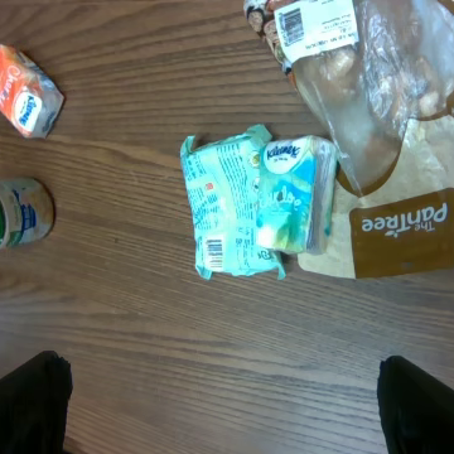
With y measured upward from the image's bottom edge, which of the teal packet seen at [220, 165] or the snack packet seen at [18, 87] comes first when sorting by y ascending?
the teal packet
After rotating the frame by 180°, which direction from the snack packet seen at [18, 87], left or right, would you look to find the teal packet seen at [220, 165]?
left
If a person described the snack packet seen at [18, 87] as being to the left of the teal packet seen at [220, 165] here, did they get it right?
yes
